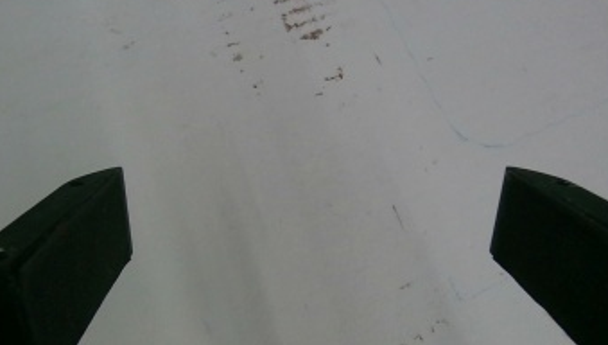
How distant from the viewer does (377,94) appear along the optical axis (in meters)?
0.260

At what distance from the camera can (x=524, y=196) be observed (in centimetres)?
9.0

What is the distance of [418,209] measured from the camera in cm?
24.4

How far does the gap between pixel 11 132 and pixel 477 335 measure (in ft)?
0.938

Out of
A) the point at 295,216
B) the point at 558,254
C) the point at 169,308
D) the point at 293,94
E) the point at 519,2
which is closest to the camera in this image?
the point at 558,254

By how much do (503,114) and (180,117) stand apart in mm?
217

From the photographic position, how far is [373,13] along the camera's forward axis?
0.912 feet

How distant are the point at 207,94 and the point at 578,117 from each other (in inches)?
10.31

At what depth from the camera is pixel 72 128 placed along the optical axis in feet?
0.692

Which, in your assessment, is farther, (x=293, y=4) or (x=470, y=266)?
(x=293, y=4)

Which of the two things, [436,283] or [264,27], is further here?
[264,27]

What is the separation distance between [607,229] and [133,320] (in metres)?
0.196

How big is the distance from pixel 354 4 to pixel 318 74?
0.213ft

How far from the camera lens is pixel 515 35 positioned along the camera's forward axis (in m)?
0.301

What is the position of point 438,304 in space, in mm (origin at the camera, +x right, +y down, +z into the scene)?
(76, 75, 231)

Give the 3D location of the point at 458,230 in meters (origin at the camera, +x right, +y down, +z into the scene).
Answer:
(0.094, 0.035, 0.246)

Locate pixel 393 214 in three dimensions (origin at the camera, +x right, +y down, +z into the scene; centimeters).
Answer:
(5.3, 2.5, 24.0)

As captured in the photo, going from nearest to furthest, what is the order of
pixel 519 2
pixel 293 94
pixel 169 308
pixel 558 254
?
1. pixel 558 254
2. pixel 169 308
3. pixel 293 94
4. pixel 519 2

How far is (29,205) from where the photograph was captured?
196 millimetres

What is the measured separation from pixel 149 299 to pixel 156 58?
0.141 metres

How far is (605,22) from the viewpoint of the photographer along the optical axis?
1.065ft

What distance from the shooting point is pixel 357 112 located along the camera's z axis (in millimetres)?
253
